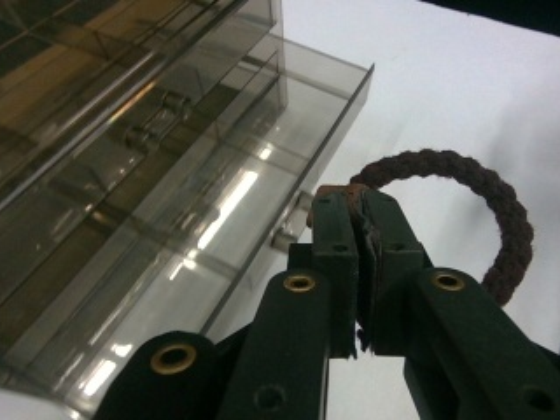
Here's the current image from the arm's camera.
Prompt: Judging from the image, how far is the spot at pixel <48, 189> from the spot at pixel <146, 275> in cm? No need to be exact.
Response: 9

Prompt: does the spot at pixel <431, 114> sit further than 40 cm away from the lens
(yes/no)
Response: No

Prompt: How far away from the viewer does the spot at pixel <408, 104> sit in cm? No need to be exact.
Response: 30

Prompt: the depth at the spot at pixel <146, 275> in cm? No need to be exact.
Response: 22

